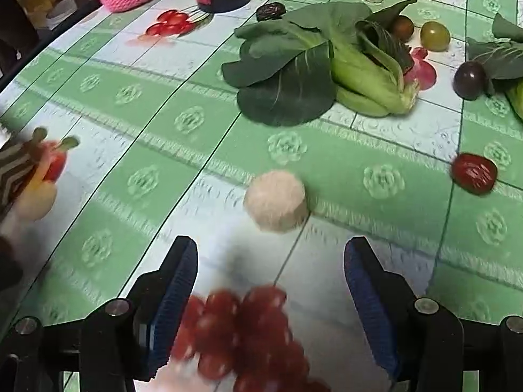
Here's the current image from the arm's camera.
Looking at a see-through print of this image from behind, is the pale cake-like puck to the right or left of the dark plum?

right

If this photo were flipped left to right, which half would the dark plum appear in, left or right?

left

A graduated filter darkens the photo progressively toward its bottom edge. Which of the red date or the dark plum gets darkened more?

the red date

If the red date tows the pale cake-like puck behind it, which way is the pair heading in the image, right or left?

right

